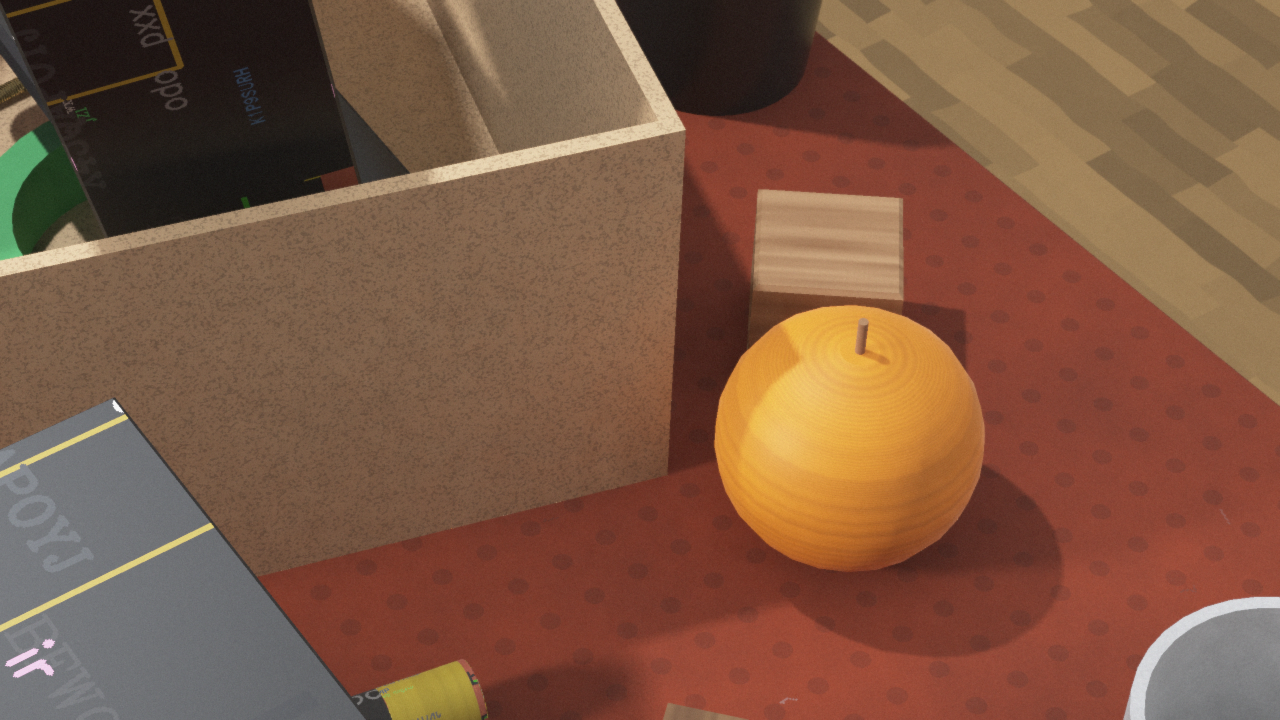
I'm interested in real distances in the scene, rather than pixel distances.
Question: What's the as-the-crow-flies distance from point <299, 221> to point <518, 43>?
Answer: The segment joining point <299, 221> and point <518, 43> has a length of 0.153m.

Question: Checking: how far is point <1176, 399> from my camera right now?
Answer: The distance between the camera and point <1176, 399> comes out to 0.738m.

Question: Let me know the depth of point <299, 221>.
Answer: The distance between the camera and point <299, 221> comes out to 0.607m.

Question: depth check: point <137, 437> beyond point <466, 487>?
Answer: No.

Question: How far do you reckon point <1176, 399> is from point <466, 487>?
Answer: As the crow flies, point <1176, 399> to point <466, 487> is 0.197m.

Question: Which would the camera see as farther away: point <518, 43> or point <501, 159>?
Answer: Given point <518, 43> and point <501, 159>, the farther one from the lens is point <518, 43>.

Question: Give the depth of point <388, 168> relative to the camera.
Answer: In this image, the depth of point <388, 168> is roughly 0.723m.

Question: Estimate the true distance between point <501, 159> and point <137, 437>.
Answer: Straight-line distance, point <501, 159> to point <137, 437>: 0.156m.

